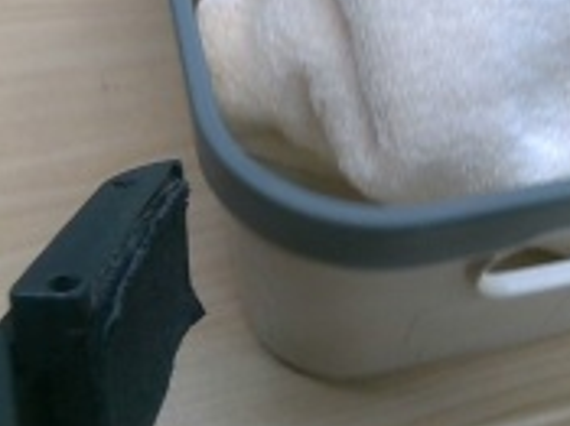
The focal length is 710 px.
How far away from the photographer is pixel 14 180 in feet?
0.810

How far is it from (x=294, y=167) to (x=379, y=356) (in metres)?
0.057

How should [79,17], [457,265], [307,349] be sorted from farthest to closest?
[79,17] > [307,349] > [457,265]

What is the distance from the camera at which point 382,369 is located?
20.5 centimetres

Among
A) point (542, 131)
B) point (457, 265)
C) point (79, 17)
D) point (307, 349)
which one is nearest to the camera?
point (457, 265)

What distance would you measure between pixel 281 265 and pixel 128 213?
0.246 ft

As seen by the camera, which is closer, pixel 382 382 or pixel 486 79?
pixel 486 79

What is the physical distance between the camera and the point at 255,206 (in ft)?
0.446

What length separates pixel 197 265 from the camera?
230 millimetres

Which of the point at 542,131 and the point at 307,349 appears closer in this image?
the point at 542,131

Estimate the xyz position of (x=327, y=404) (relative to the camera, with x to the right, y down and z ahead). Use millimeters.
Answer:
(12, 54, 203)

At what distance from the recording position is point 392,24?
0.164 metres

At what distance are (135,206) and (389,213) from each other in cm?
5.7

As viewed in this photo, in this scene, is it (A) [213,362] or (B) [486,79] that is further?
(A) [213,362]

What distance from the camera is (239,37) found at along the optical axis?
19.0cm

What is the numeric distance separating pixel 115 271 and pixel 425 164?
0.107 m

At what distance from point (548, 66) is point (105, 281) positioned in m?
0.134

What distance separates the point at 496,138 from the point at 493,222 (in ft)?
0.139

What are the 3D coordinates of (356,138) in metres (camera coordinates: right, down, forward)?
(0.018, -0.019, 0.175)

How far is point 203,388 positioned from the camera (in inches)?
8.10

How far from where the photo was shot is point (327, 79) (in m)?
0.177

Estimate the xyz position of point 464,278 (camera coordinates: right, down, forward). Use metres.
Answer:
(0.041, 0.015, 0.160)

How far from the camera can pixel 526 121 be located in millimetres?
171
